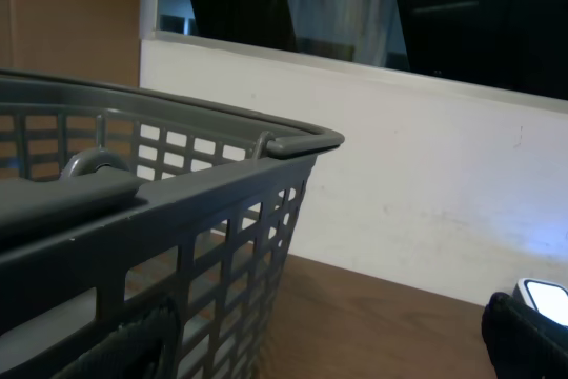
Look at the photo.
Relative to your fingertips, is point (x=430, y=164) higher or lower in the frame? higher
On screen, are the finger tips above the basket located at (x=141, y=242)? no
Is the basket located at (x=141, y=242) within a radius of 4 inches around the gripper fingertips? yes
